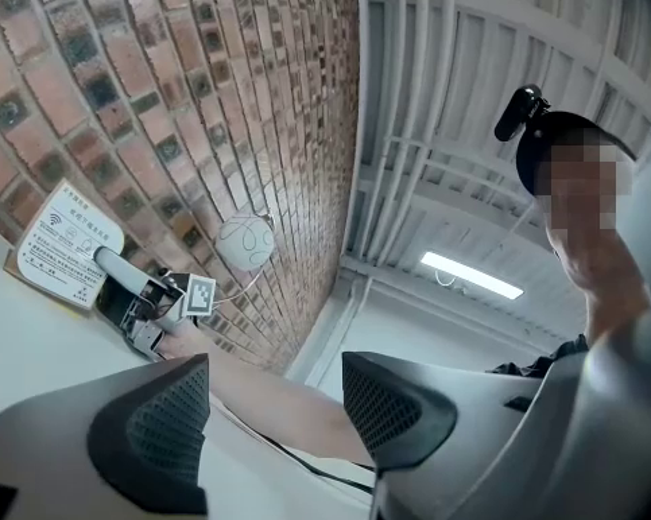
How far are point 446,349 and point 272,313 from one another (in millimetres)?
3017

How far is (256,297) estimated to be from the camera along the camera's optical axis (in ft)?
2.809

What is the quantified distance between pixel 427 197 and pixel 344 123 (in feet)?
4.175

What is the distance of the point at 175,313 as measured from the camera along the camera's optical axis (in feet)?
0.763

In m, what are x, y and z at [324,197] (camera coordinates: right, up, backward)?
(-0.001, 0.377, -1.205)

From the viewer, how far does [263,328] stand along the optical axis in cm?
109.6

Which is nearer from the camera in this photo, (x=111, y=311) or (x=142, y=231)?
(x=111, y=311)

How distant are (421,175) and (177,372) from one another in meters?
2.457

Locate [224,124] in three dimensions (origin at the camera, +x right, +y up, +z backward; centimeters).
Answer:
(-21.1, 30.7, -36.2)

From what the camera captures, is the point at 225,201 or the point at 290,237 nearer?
the point at 225,201

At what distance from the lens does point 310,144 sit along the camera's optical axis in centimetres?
79.0

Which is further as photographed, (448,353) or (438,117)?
(448,353)

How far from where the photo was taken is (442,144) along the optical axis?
4.948ft

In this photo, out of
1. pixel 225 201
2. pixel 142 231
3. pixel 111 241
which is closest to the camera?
pixel 111 241

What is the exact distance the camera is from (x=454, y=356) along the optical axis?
9.447 ft

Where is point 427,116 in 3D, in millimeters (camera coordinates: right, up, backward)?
(779, 994, -1253)

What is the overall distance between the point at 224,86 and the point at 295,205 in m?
0.584

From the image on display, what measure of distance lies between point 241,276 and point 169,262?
1.061 ft

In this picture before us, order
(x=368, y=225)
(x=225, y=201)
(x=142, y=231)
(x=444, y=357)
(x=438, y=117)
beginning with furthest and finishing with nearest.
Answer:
1. (x=444, y=357)
2. (x=368, y=225)
3. (x=438, y=117)
4. (x=225, y=201)
5. (x=142, y=231)

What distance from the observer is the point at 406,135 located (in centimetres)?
138.1

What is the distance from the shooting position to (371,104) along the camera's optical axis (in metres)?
1.650

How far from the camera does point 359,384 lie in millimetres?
83

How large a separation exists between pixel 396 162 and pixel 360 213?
103.9 centimetres
